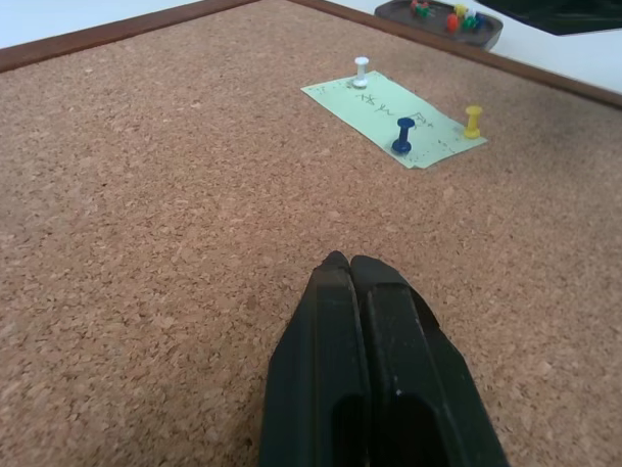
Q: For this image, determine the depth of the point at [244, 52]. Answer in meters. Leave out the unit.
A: 0.218
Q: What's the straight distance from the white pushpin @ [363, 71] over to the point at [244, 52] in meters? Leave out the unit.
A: 0.065
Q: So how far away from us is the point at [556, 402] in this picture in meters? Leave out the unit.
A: 0.094
